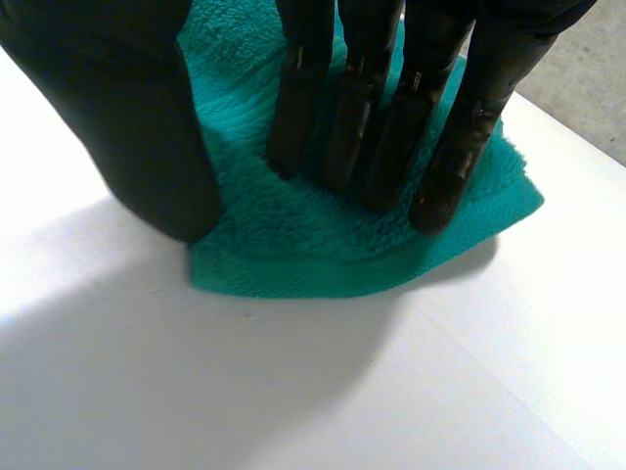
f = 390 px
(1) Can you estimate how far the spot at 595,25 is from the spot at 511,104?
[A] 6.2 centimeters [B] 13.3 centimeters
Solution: B
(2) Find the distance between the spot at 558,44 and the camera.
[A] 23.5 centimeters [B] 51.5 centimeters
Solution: B
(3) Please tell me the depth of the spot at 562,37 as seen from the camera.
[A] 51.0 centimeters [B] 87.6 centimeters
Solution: A
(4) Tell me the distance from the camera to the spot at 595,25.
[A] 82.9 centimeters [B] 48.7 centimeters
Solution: B
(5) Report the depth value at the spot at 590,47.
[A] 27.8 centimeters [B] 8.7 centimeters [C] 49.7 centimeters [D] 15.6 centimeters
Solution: C
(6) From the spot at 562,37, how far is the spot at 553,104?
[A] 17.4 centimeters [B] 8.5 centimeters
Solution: B
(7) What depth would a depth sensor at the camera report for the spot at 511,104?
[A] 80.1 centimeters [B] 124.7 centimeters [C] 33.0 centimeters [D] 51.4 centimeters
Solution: D
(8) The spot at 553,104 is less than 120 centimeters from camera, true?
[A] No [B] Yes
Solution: B
